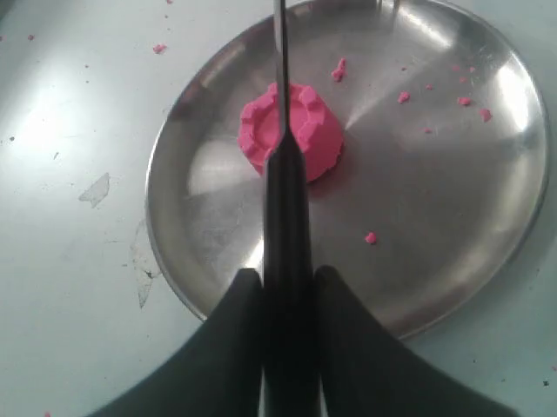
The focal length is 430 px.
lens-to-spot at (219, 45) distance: 0.39 m
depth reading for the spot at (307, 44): 0.35 m
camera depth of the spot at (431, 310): 0.23 m
